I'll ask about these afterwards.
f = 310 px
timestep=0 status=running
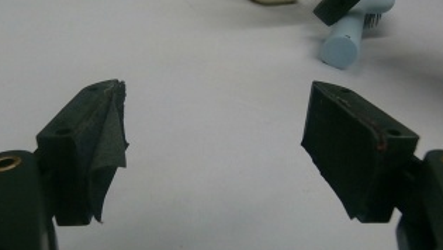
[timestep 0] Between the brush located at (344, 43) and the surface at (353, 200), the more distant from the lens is the brush located at (344, 43).
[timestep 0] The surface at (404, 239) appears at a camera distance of three inches.
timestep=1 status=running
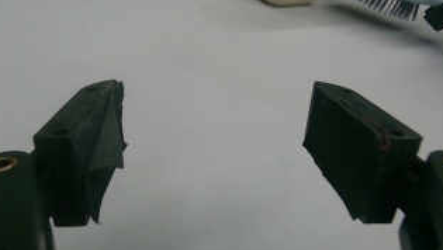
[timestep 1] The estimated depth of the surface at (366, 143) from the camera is three inches.
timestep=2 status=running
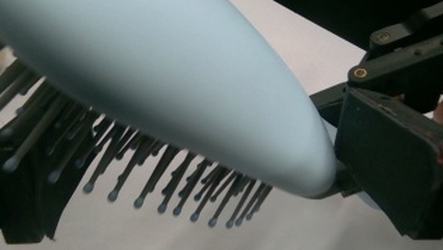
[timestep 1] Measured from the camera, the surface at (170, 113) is seven inches away.
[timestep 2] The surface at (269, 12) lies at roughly seventeen inches from the camera.
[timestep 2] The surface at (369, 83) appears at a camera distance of five inches.
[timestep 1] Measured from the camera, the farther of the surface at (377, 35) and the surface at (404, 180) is the surface at (377, 35).
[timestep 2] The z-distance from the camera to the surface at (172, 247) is seven inches.
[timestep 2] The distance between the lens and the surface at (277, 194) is nine inches.
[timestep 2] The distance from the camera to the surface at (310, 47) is sixteen inches.
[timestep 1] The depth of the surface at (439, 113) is ten inches.
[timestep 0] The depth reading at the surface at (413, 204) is three inches.
